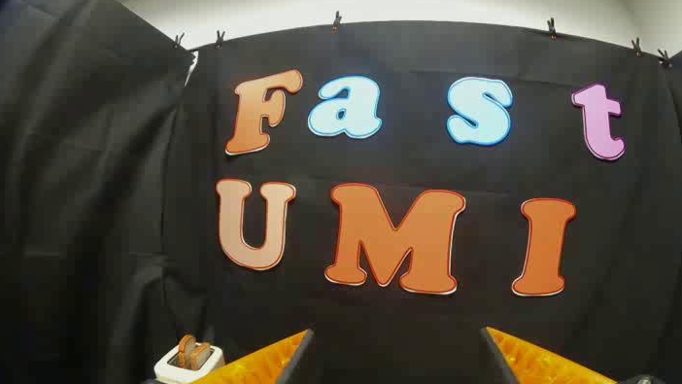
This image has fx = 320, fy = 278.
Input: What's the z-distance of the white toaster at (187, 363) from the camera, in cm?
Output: 56.1 centimeters.
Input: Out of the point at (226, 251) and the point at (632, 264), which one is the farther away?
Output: The point at (226, 251).
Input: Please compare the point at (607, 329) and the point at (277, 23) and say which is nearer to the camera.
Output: The point at (607, 329).
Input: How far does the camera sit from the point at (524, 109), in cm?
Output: 75.8 centimeters.
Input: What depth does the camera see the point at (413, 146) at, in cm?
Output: 84.1 centimeters.
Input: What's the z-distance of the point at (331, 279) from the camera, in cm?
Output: 86.2 centimeters.
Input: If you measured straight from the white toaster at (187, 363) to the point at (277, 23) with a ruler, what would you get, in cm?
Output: 134.2 centimeters.
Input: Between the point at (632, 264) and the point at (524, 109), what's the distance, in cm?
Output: 61.7 centimeters.
